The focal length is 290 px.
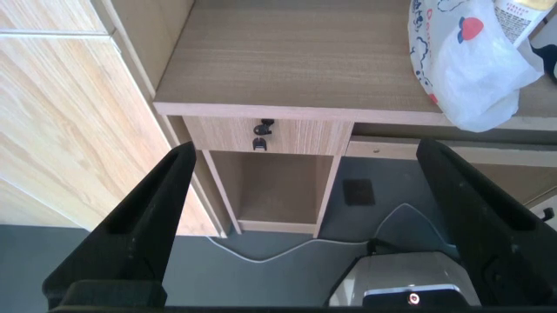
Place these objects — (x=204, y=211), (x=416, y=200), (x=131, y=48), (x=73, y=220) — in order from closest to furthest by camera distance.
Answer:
1. (x=131, y=48)
2. (x=204, y=211)
3. (x=73, y=220)
4. (x=416, y=200)

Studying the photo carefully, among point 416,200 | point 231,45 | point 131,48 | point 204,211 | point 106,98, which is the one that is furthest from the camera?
point 416,200

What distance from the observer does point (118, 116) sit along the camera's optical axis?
0.46m

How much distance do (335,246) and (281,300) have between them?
0.821 ft

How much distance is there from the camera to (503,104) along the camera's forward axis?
14.29 inches

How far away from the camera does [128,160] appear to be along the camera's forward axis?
1.863ft

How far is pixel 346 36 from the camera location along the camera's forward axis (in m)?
0.50

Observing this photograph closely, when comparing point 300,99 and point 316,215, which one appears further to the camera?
point 316,215

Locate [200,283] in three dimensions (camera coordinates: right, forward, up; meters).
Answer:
(-0.245, 0.919, -0.384)

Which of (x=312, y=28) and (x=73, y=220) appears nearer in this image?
(x=312, y=28)

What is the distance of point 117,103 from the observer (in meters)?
0.43

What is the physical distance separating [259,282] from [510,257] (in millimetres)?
920

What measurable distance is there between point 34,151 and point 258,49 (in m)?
0.49

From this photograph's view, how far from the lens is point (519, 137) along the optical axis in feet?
1.64

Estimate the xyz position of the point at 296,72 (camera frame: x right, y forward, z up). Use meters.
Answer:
(0.030, 0.453, 0.144)

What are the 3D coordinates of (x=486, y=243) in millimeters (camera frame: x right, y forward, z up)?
(64, 86, -24)

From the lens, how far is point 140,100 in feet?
1.39

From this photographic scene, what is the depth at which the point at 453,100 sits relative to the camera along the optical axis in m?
0.35

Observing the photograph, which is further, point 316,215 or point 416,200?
point 416,200

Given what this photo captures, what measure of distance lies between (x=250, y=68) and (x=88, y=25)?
0.719 ft

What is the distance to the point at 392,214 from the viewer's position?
3.389 ft

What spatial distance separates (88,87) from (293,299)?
0.80 metres

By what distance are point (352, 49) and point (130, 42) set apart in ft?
1.11
